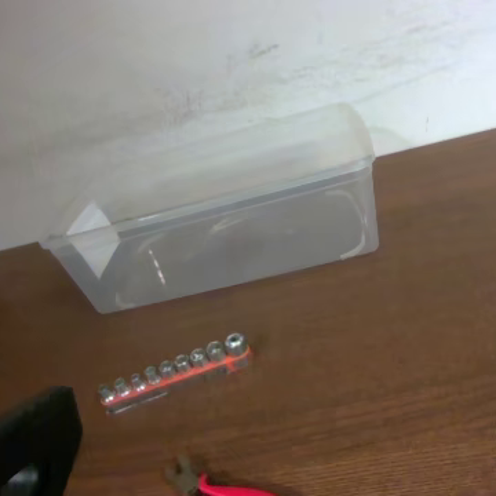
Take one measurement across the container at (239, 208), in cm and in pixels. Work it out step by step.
Actual span ≈ 30.2 cm
Opposite edges: (56, 256), (370, 174)
Span in pixels = √((370 - 56)² + (256 - 174)²) = 325 px
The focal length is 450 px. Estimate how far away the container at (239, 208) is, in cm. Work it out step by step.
Depth = focal length × actual span / span in pixels = 450 × 30.2 / 325 = 41.8 cm
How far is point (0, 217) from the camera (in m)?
0.671
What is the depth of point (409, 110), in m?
0.585
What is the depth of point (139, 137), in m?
0.607
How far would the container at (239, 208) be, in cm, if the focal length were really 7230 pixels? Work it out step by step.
Depth = focal length × actual span / span in pixels = 7230 × 30.2 / 325 = 671.8 cm
